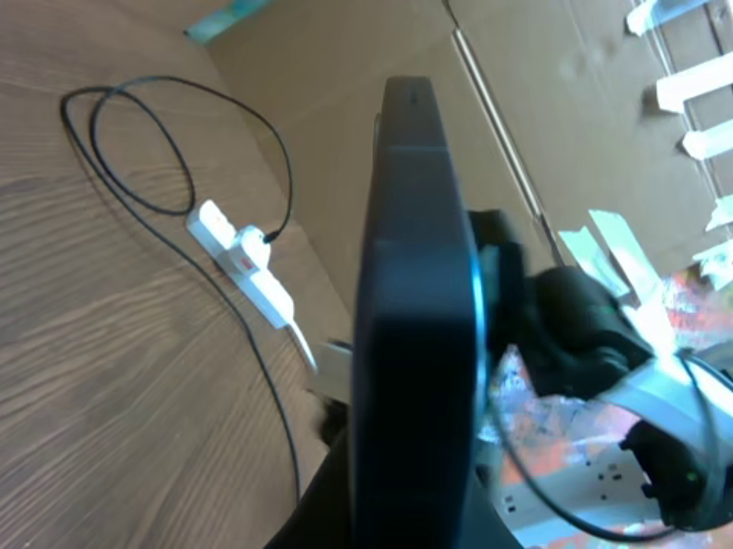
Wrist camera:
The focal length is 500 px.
Operator: Calculate the distance from pixel (167, 130) to pixel (625, 266). Give it in centimeters.
Robot: 85.6 centimeters or so.
Operator: please estimate depth for pixel (167, 130)
Give it in centimeters.
Robot: 69.3 centimeters.
Operator: From where the camera sits, does pixel (191, 78) lie nearer than pixel (101, 258)? Yes or no?
Robot: No.
